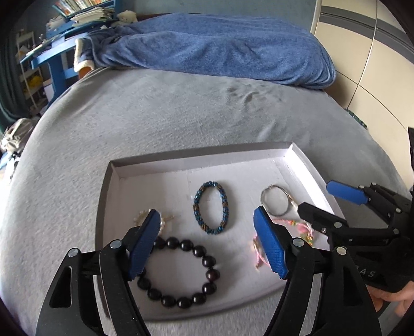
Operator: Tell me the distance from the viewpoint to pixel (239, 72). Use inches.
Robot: 25.3 inches
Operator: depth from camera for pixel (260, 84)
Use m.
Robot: 0.602 metres
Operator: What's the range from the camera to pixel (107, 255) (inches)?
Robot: 2.4 inches
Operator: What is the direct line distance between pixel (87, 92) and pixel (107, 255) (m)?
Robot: 0.559 metres
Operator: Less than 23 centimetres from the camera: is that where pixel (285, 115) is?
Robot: no
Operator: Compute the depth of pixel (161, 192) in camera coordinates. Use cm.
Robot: 20.6 centimetres
